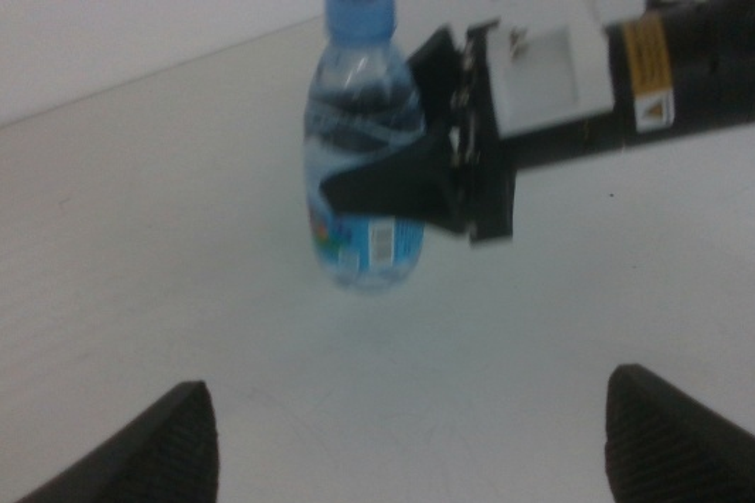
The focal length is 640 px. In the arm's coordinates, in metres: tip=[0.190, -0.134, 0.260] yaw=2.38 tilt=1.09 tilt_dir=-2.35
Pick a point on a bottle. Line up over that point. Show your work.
Bottle: at (366, 156)
Where the gripper would land: below the image
Error right in the image ≈ -0.014 m
Error up in the image ≈ 0.170 m
Image right, in the arm's axes = (cos(yaw), sin(yaw)) = (cos(2.38), sin(2.38)) = (-0.724, 0.690)
Image up, in the arm's axes = (-sin(yaw), cos(yaw)) = (-0.690, -0.724)
Move = error right · image right + error up · image up = -0.014 · (-0.724, 0.690) + 0.170 · (-0.690, -0.724) = (-0.107, -0.133) m
New position = tip + move = (0.190, -0.134) + (-0.107, -0.133) = (0.083, -0.267) m
Distance to move = √((-0.107)² + (-0.133)²) = 0.171 m
Lined up to begin with (within 0.02 m)? 0.171 ≥ 0.02, so no
